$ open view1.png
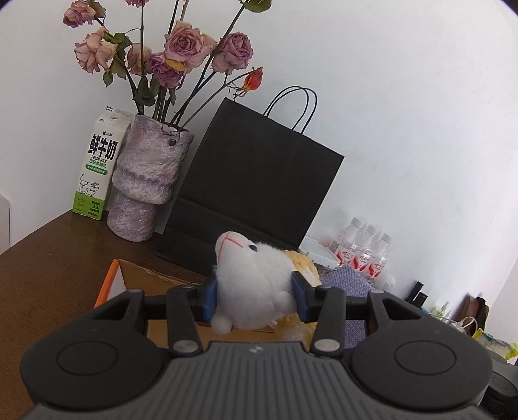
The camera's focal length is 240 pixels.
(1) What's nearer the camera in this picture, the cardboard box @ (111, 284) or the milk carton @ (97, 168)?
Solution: cardboard box
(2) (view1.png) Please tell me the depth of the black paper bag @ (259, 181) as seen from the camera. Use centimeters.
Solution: 44
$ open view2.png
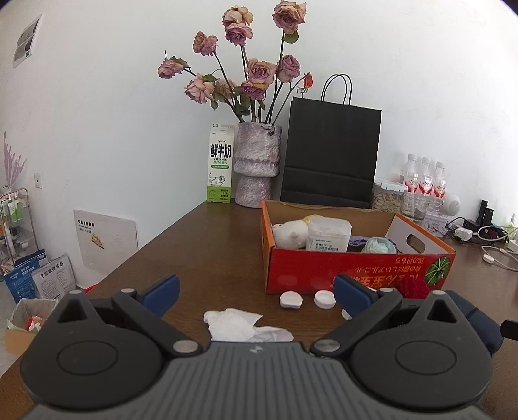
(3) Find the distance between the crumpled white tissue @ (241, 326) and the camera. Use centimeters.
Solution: 22
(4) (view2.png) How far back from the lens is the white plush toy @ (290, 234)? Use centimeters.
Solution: 42
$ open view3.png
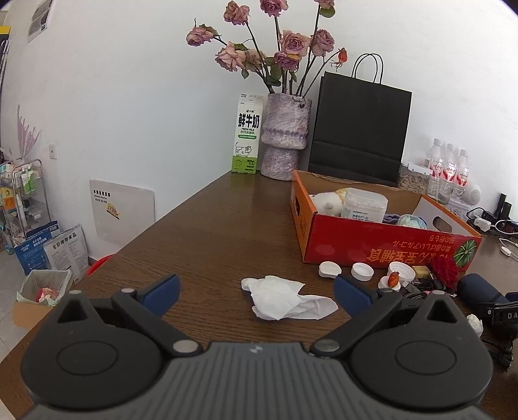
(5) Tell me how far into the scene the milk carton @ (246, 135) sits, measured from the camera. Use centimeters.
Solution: 66
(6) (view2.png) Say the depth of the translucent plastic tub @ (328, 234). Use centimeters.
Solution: 35
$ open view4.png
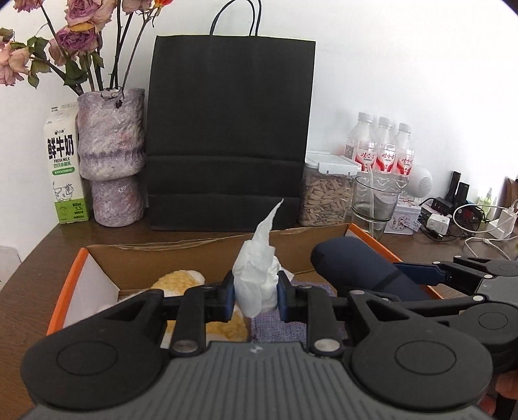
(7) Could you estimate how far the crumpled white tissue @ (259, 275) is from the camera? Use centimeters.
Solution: 12
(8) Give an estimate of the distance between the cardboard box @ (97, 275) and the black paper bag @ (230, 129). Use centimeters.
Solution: 27
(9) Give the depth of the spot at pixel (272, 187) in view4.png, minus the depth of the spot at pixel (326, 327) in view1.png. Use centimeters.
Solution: 33
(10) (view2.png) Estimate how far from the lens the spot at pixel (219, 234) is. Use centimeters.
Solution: 50
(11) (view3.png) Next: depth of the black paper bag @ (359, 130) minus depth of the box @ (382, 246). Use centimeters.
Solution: 29
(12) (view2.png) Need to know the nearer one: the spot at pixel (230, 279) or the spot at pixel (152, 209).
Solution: spot at pixel (230, 279)
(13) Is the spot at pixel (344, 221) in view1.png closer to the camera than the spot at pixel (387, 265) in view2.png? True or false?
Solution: false
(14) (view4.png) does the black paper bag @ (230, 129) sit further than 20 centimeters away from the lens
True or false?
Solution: true
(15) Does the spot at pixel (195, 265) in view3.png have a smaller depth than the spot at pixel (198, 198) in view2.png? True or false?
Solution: true
